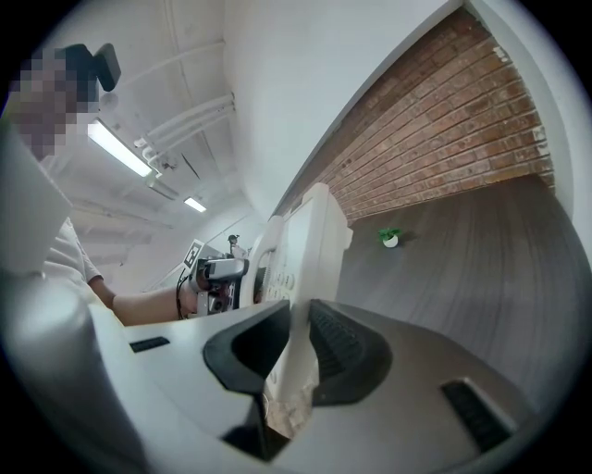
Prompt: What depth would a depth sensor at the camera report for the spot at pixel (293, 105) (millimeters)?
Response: 772

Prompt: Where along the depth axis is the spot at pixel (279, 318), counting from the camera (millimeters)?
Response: 89

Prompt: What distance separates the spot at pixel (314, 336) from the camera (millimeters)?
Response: 94

